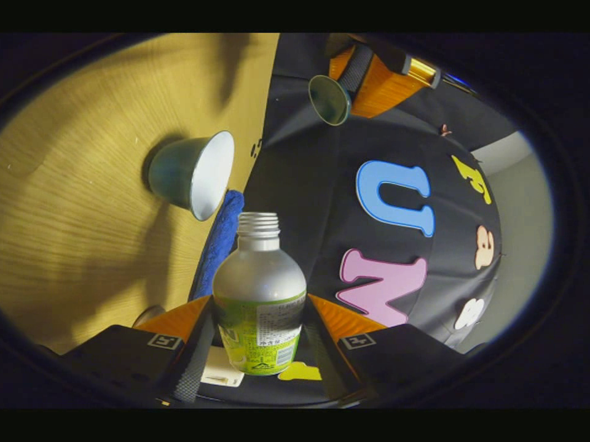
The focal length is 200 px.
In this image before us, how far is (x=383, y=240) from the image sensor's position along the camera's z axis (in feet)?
1.803

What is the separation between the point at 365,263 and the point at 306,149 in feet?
1.414

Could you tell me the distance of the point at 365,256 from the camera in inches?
21.12

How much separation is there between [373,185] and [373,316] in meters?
0.441

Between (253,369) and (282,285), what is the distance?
0.286 ft

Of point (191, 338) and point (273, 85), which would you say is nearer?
point (191, 338)

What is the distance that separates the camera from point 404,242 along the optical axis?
547 mm

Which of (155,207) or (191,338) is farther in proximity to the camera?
(155,207)

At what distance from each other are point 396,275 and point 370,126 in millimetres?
570

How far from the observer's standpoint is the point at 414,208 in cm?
56.3

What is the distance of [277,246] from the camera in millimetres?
123

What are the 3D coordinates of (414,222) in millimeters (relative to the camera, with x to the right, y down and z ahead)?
(393, 2, 555)

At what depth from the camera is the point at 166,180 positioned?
0.352 feet

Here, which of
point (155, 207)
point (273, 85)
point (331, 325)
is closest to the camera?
point (331, 325)

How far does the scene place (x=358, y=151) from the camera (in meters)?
0.597

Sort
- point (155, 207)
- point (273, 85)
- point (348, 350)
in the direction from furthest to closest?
point (273, 85) → point (155, 207) → point (348, 350)

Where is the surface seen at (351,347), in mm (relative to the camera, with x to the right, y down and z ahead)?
(29, 65, 70)

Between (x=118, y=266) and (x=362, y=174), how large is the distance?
631 millimetres

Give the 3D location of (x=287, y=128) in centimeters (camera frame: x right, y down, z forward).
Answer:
(-1.2, -31.8, 53.7)

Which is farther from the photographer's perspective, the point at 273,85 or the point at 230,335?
the point at 273,85

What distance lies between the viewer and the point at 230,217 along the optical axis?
39.7 centimetres

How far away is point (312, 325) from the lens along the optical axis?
10.9 cm

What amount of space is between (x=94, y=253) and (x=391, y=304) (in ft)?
2.123
